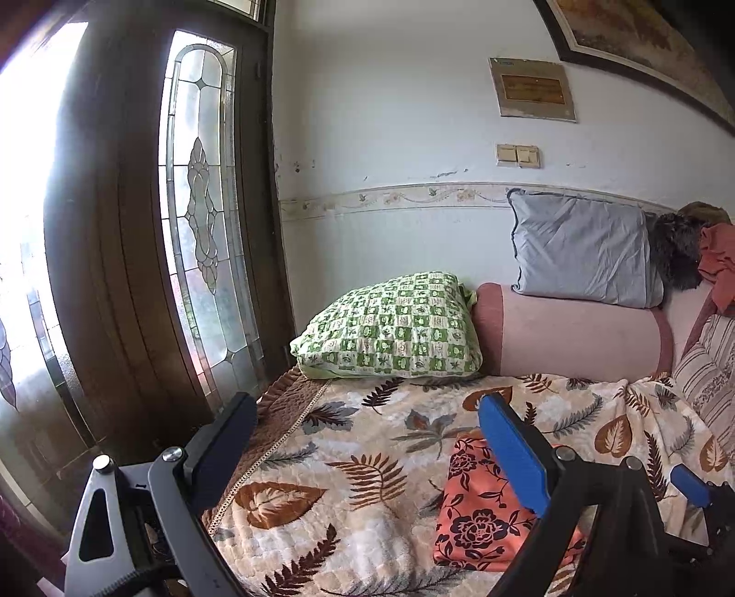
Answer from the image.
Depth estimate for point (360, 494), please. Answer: The camera is separated from point (360, 494) by 41.9 cm.
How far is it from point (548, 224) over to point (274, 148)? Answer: Measured point to point, point (548, 224) and point (274, 148) are 122.7 cm apart.
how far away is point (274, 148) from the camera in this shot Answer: As far as I can tell, point (274, 148) is 113.6 cm from the camera.
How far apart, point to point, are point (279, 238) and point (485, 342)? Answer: Between point (279, 238) and point (485, 342), the distance is 96.6 cm.
